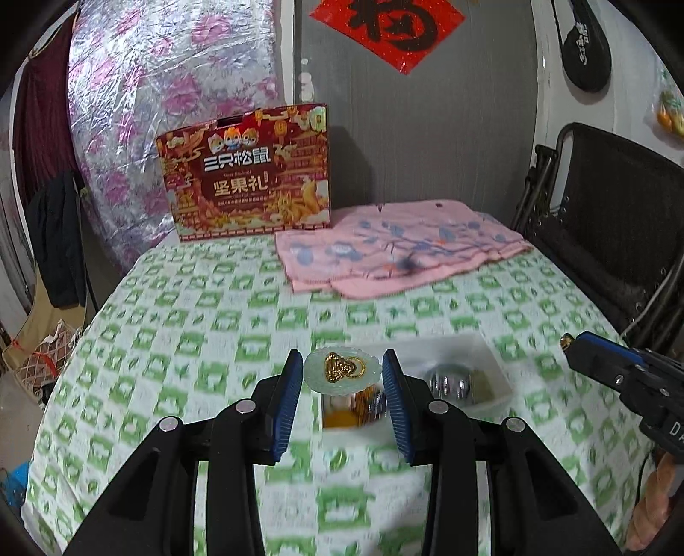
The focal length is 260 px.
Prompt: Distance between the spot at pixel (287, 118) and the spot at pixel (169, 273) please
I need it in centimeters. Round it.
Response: 39

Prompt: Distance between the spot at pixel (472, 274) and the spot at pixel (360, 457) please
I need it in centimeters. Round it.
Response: 36

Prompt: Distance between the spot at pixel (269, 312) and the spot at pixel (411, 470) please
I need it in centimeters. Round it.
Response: 27

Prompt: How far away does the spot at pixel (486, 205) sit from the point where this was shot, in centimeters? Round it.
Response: 77

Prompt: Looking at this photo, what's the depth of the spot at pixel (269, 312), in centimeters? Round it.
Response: 36

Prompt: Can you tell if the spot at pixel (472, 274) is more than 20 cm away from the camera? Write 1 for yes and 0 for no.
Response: 1

